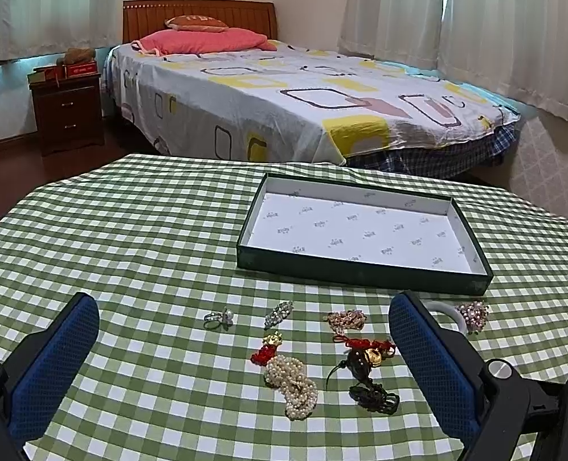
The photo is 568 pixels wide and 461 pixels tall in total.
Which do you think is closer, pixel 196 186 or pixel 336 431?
pixel 336 431

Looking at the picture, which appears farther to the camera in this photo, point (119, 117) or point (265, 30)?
point (265, 30)

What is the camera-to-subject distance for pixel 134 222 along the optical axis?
1.581 feet

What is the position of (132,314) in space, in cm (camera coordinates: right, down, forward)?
(-15.8, 9.2, 34.0)

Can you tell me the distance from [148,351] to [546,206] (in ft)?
6.552

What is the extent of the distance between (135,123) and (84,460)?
1826mm

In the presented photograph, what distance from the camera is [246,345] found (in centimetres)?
32.9

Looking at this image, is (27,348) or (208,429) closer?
(27,348)

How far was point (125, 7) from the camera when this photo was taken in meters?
1.907

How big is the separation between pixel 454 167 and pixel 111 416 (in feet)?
4.364

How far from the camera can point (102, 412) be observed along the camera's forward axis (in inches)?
9.46

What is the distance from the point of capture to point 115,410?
9.67 inches

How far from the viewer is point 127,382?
27.2cm

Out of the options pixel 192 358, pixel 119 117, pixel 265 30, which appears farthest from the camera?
pixel 265 30

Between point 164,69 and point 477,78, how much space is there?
159.6 centimetres

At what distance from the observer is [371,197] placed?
57.4cm

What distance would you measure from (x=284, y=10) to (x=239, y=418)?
3094 mm

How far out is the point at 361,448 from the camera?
0.801 feet

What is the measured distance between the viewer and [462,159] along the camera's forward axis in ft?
4.077

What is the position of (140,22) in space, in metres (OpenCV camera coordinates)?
(-1.001, -1.480, 2.031)

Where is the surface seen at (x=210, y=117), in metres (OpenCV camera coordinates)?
(-0.231, -0.360, 1.062)

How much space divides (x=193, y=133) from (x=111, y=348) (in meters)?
1.021

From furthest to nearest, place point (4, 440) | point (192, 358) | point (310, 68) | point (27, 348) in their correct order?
point (310, 68)
point (192, 358)
point (27, 348)
point (4, 440)
